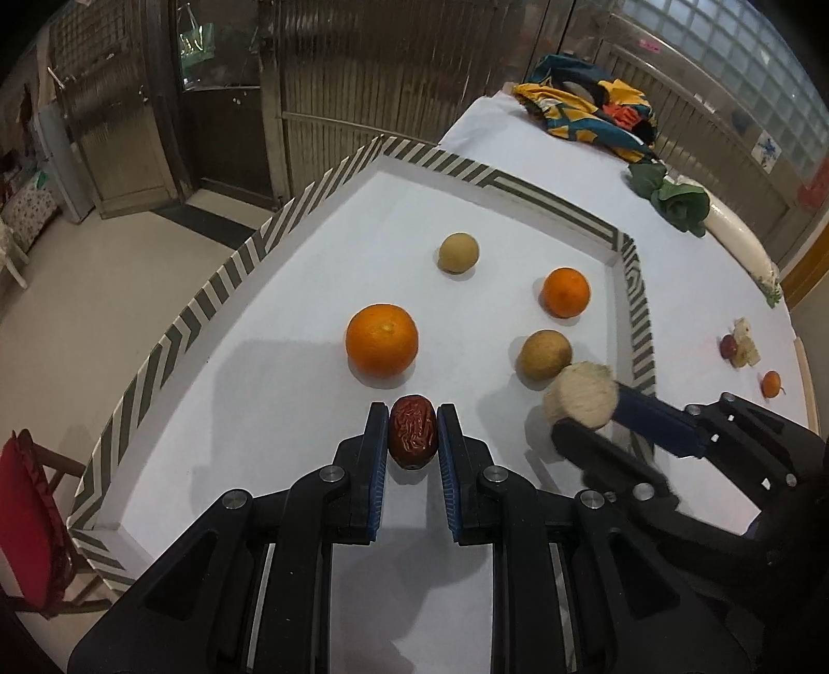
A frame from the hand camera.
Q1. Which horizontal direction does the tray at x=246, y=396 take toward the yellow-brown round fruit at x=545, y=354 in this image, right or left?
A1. right

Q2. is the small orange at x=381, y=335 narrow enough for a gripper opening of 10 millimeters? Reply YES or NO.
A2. NO

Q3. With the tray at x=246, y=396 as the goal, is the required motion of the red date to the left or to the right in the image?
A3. left

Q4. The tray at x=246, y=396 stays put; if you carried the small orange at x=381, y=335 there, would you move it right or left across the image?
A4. left

